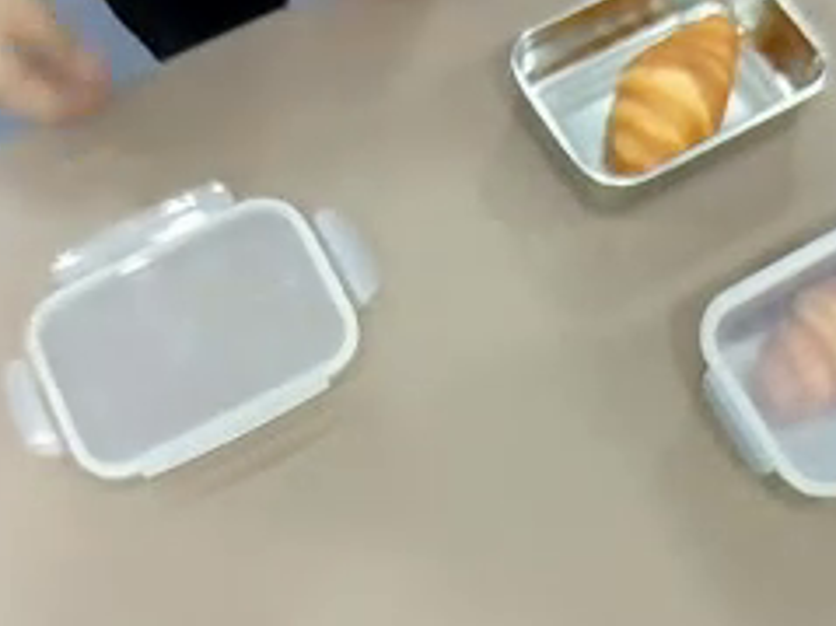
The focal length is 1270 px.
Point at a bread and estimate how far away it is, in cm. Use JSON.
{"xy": [669, 96], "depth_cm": 76.6}
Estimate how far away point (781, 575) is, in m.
0.713
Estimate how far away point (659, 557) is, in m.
0.715
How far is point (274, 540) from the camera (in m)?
0.711
